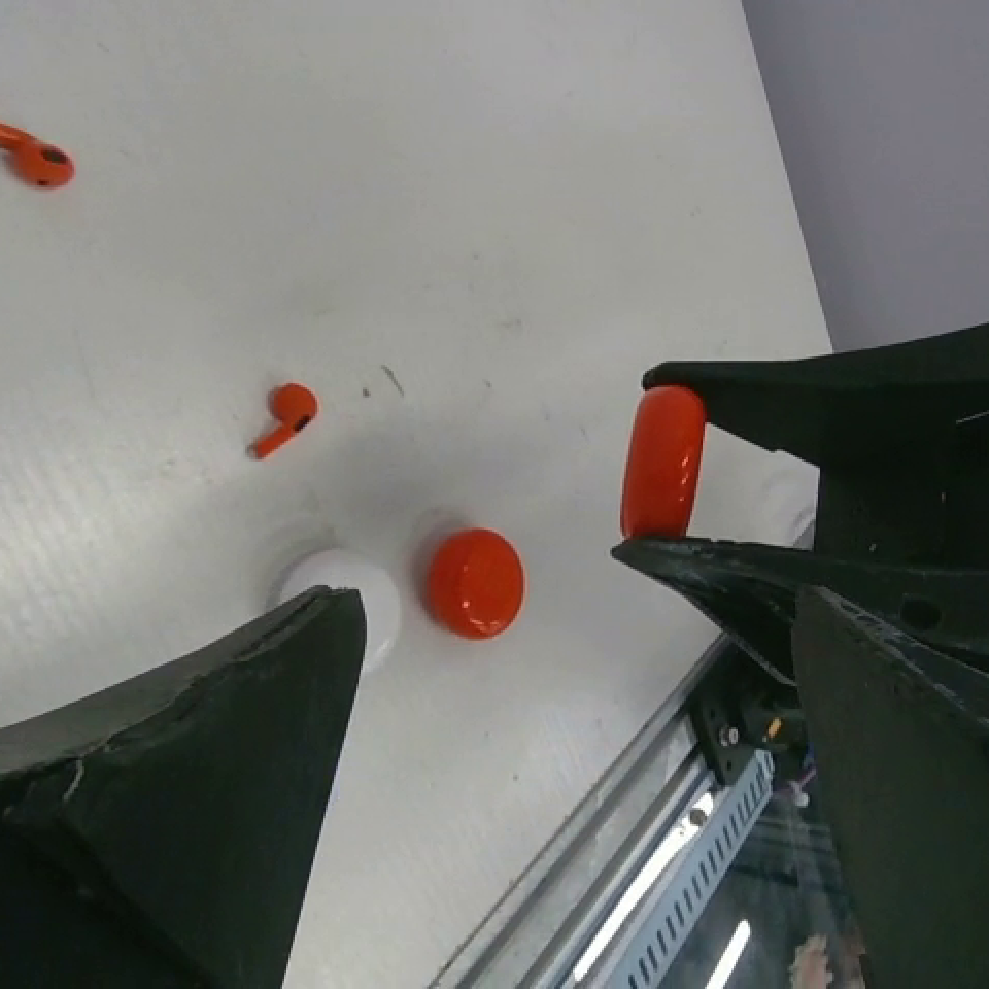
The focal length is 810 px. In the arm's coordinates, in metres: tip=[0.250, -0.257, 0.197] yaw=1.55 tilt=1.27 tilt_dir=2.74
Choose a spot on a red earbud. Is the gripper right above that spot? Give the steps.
Red earbud: at (293, 402)
Where the gripper would land: (151, 630)
Offset right in the image: about 0.038 m
Offset up in the image: about 0.087 m
Image right, in the arm's axes = (cos(yaw), sin(yaw)) = (cos(1.55), sin(1.55)) = (0.021, 1.000)
Image up, in the arm's axes = (-sin(yaw), cos(yaw)) = (-1.000, 0.021)
Move = offset right * image right + offset up * image up = 0.038 * (0.021, 1.000) + 0.087 * (-1.000, 0.021) = (-0.086, 0.040) m
Goal = tip + move = (0.250, -0.257) + (-0.086, 0.040) = (0.164, -0.217) m
Length of the move = sqrt((-0.086)^2 + 0.040^2) = 0.095 m
Lined up (within 0.02 m)? 0.095 >= 0.02, so no
